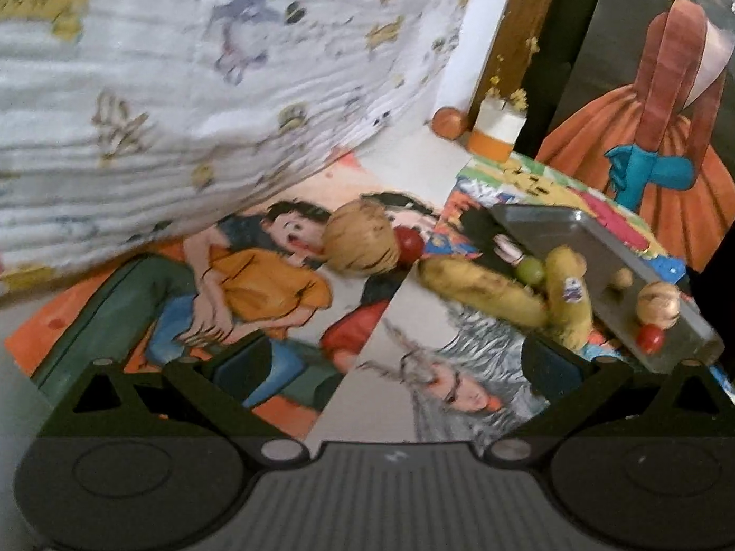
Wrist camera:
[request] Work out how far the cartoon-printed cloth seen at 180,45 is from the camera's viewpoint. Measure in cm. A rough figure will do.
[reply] 14 centimeters
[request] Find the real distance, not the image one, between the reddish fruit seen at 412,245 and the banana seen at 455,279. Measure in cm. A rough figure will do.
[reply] 4 centimeters
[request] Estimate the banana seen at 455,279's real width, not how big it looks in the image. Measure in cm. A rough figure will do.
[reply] 3 centimeters
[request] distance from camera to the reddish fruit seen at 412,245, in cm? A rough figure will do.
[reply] 30 centimeters
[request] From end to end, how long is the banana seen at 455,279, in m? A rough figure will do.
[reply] 0.10 meters
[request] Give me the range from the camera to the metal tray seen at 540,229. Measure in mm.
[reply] 467 millimeters
